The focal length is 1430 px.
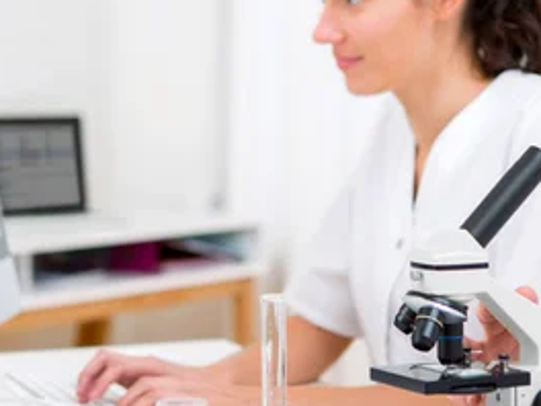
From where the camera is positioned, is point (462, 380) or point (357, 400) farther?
point (357, 400)

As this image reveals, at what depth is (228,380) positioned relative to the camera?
1.82m

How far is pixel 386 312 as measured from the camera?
6.46ft

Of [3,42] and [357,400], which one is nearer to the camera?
[357,400]

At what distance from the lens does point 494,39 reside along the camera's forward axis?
206 cm

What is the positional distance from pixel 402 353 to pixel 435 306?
0.81 meters

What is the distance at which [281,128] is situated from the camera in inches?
142

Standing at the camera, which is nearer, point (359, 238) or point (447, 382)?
point (447, 382)

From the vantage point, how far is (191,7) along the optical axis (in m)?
3.69

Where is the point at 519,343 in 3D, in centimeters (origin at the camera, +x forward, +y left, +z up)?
(123, -22, -12)

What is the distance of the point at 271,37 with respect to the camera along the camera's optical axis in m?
3.57

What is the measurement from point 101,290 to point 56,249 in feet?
0.43

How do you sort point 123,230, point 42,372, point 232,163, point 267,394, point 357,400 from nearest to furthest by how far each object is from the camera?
point 267,394, point 357,400, point 42,372, point 123,230, point 232,163

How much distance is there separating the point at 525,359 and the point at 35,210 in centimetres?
227

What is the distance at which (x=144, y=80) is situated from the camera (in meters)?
3.71

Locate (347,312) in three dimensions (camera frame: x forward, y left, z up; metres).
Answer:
(2.08, -0.11, -0.16)

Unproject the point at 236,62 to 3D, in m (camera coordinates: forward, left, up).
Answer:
(3.61, 0.09, 0.35)

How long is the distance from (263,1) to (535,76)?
167 cm

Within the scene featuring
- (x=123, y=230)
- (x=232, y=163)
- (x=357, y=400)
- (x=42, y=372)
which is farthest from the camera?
(x=232, y=163)

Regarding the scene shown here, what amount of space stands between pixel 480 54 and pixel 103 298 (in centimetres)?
123

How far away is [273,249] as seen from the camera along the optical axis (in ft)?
11.8

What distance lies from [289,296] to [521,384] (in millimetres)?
981

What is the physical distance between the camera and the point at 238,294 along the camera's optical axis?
3.36m
